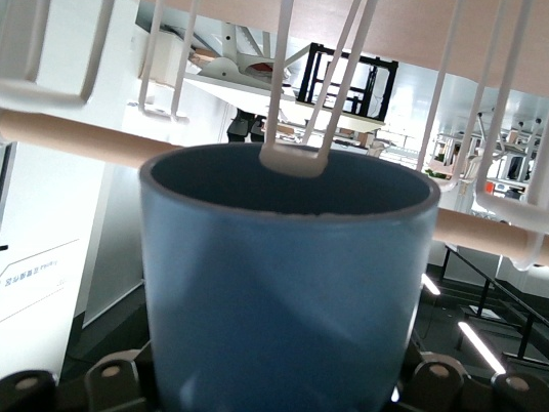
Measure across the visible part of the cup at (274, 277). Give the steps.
True size ≈ 6.1 cm
Edge pixels: (144, 277), (420, 277)
Size in the image = 420 − 144 = 276 px
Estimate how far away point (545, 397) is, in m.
0.10
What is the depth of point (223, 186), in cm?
12.2
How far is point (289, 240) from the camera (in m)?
0.07
